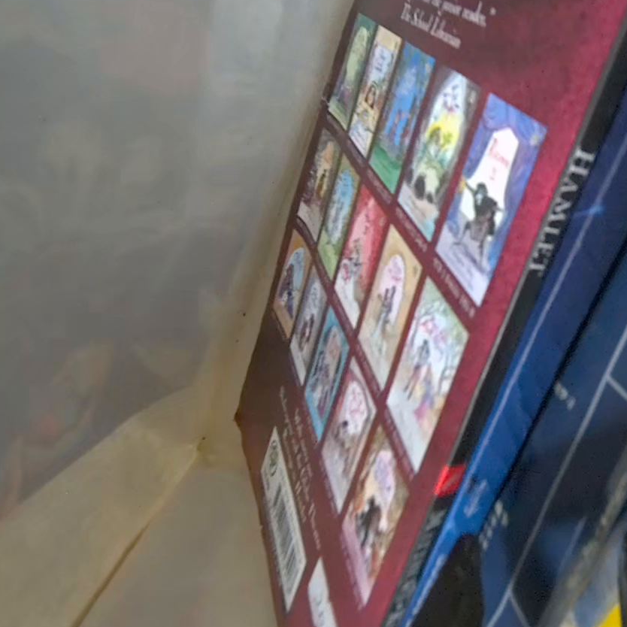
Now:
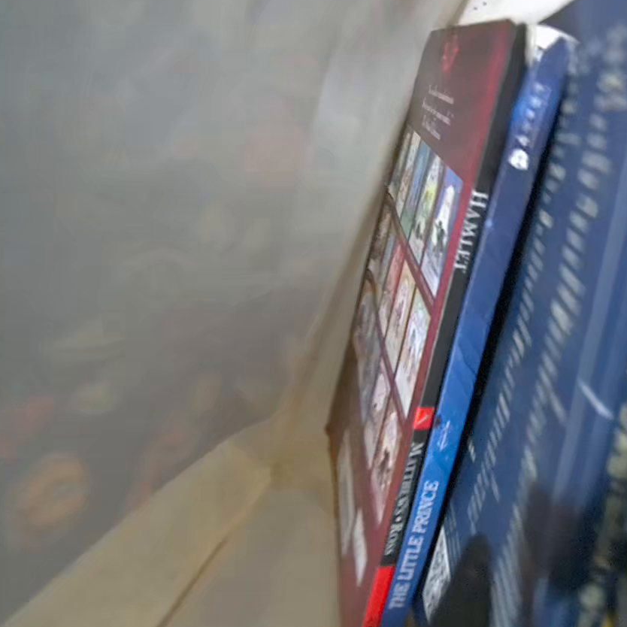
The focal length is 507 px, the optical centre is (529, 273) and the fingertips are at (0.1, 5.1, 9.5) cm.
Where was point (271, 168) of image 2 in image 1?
[155, 66]
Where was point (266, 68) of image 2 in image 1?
out of view
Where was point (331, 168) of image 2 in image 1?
[245, 71]
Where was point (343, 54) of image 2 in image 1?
out of view
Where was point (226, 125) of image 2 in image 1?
out of view
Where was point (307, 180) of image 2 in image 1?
[213, 87]
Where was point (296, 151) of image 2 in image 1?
[193, 44]
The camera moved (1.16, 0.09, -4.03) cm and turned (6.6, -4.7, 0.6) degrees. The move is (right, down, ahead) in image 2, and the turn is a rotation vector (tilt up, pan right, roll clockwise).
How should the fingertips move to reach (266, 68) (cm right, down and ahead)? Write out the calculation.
In image 1: out of view, so can't triangulate
Depth ≈ 18.5 cm
Right of the camera ≈ -9.7 cm
Down from the camera ≈ -7.0 cm
From the fingertips = (right, down, depth) - fingertips = (-9.7, -7.0, 18.5) - (0.1, 5.1, 9.5) = (-9.8, -12.1, 9.0) cm
Between the fingers? no
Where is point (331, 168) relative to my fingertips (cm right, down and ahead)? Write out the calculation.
In image 1: (245, 71)
Lens distortion: small, but non-square pixels can throw off triangulation
Depth ≈ 22.8 cm
Right of the camera ≈ -9.0 cm
Down from the camera ≈ -4.4 cm
From the fingertips = (right, down, depth) - fingertips = (-9.0, -4.4, 22.8) - (0.1, 5.1, 9.5) = (-9.1, -9.5, 13.3) cm
Between the fingers? no
